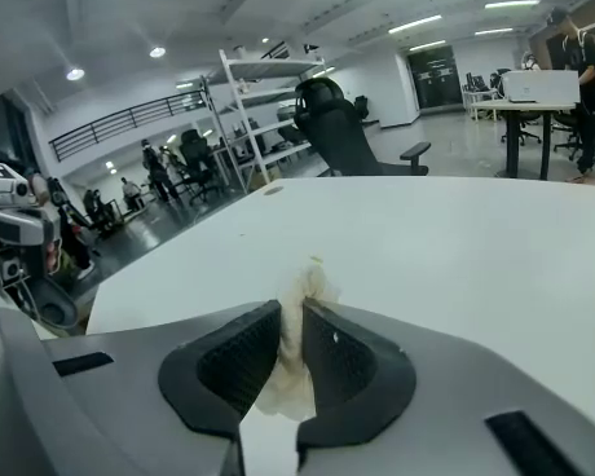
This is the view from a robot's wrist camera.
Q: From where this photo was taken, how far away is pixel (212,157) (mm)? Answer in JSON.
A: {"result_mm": 3142}
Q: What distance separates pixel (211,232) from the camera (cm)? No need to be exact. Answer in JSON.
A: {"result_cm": 42}
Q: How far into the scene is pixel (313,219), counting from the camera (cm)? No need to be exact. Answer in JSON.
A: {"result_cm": 32}
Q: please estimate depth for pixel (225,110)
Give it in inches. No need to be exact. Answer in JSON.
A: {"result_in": 82}
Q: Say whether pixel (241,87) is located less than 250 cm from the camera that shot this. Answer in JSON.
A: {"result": true}
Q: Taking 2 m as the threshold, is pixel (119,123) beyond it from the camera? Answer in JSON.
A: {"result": true}
